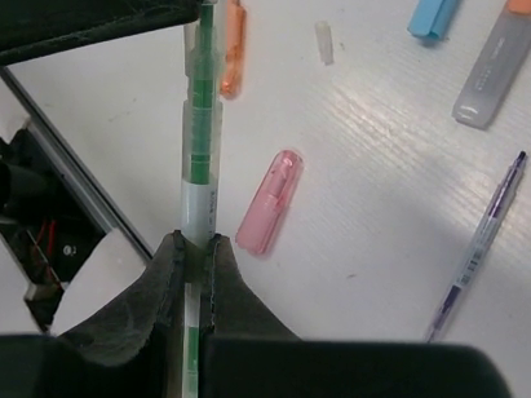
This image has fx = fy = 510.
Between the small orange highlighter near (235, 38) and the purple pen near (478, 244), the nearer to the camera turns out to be the purple pen.
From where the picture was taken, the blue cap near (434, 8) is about 347 mm away.
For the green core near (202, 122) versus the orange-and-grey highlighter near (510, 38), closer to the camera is the green core.
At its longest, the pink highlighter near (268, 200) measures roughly 86 mm.
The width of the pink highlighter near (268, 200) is 27 mm.
